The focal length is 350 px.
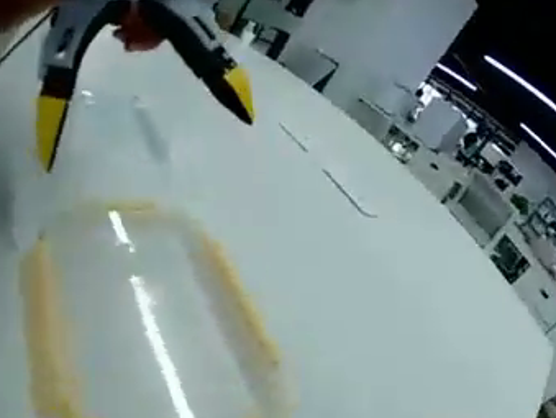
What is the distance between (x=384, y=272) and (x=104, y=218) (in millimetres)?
349

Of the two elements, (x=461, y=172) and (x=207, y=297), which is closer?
(x=207, y=297)

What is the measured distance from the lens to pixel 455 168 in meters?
2.342

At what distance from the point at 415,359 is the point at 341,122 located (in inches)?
37.53

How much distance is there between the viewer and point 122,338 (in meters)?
0.188

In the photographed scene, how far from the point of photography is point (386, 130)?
118.63 inches

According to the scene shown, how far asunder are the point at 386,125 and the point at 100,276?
3.100m

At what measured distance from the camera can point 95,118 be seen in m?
0.394

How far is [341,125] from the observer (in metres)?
1.123

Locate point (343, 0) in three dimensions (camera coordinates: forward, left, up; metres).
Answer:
(3.143, -0.703, 2.244)

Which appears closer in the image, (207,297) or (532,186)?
(207,297)

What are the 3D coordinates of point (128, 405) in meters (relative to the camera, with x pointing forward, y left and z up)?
(0.155, 0.083, -0.106)

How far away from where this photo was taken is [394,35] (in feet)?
9.676

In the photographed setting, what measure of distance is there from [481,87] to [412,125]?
3.235 m

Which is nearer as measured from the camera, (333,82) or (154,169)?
(154,169)

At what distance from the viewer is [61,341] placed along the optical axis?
14.9 cm

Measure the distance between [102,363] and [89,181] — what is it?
18.8cm

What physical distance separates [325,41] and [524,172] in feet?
13.814

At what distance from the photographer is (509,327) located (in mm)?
591

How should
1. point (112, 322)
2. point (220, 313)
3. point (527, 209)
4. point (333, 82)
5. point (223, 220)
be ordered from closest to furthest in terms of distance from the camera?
point (112, 322), point (220, 313), point (223, 220), point (333, 82), point (527, 209)

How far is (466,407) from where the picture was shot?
1.015 ft

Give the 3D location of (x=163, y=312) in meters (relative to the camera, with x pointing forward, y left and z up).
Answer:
(0.220, 0.079, -0.069)

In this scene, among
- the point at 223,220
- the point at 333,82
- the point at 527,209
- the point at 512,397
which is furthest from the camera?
the point at 527,209
